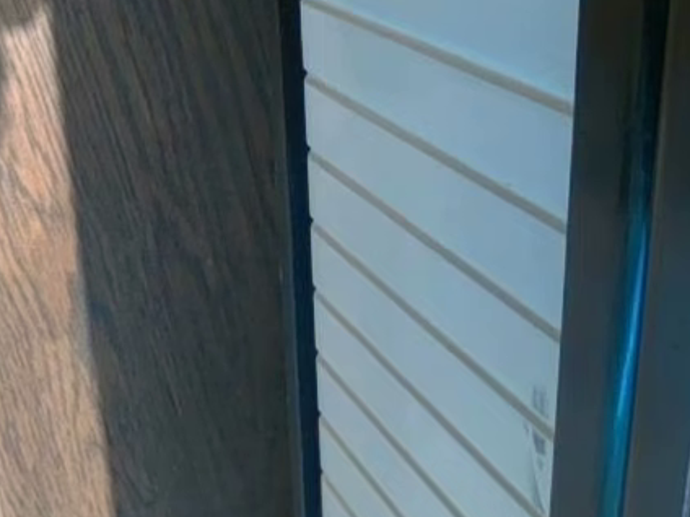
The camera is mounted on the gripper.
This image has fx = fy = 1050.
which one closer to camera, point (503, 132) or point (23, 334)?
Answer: point (503, 132)
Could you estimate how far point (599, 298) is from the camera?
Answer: 15.3 cm
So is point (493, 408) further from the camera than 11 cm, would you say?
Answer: yes
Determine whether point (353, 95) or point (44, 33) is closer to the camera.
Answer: point (353, 95)
